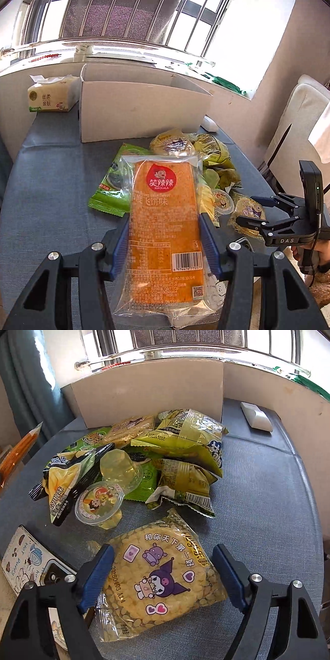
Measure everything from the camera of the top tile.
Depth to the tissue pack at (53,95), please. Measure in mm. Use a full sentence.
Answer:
The tissue pack at (53,95) has a depth from the camera of 285 mm.
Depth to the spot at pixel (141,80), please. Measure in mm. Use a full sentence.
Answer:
The spot at pixel (141,80) has a depth from the camera of 418 mm.
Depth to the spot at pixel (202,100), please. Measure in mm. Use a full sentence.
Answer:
The spot at pixel (202,100) has a depth from the camera of 328 mm.
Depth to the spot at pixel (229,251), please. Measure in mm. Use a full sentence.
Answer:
The spot at pixel (229,251) has a depth from the camera of 68 mm.
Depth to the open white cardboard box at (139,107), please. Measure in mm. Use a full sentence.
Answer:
The open white cardboard box at (139,107) has a depth from the camera of 272 mm.
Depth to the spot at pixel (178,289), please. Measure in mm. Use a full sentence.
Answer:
The spot at pixel (178,289) has a depth from the camera of 82 mm.
